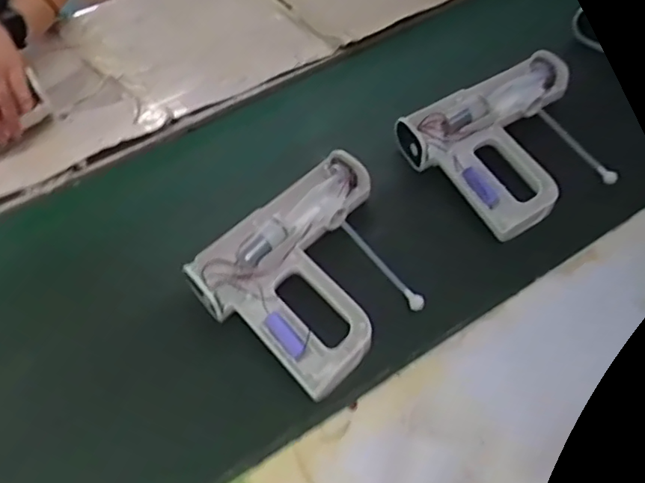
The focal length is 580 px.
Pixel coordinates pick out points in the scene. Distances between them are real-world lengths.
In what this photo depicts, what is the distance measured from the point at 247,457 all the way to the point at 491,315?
0.389m

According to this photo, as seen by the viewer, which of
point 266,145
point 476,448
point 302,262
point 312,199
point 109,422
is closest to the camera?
point 476,448

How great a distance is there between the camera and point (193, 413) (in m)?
0.728

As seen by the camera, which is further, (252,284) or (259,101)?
(259,101)

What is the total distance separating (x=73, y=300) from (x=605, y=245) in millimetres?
575

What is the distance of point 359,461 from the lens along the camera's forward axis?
451mm

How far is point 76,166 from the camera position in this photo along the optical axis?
27.23 inches

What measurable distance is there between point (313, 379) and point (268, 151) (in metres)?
0.383

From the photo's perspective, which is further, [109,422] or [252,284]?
[109,422]

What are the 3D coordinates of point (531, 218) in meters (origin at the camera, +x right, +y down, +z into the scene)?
(0.209, -0.023, 0.576)

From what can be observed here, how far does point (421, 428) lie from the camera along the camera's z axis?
0.456m

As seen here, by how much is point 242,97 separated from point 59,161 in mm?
245

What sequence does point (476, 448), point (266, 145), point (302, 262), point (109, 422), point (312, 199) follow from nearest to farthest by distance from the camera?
point (476, 448), point (302, 262), point (312, 199), point (109, 422), point (266, 145)

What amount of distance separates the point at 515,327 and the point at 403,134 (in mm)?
244

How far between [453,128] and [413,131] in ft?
0.172

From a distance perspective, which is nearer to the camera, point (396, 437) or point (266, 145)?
point (396, 437)

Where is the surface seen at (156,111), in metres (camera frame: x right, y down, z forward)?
(-0.214, -0.168, 0.743)

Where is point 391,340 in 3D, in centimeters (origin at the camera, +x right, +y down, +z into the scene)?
(7.2, 10.3, 60.0)

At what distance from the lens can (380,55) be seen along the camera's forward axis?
80.3cm

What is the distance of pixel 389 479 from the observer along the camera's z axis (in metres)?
0.439

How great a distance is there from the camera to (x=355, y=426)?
18.47 inches

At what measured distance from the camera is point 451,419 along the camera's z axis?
455mm

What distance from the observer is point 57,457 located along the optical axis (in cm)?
69.0
